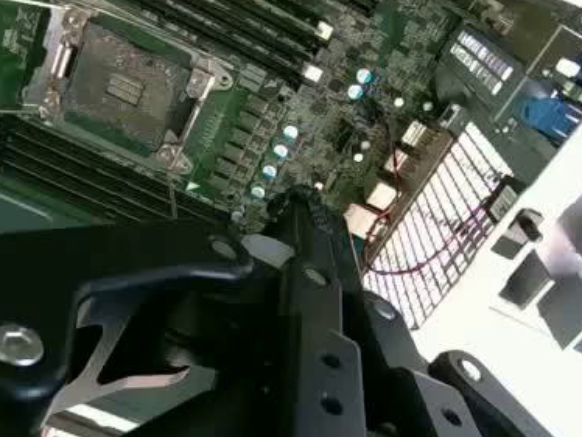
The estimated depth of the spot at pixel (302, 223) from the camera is 0.155 m.
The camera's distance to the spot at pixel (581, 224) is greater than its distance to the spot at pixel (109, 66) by 0.062 m.
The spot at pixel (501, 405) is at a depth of 0.113 m.
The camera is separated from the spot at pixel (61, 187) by 0.369 m.
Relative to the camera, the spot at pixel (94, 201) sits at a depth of 0.371 m.
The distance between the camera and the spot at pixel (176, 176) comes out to 0.367 m.
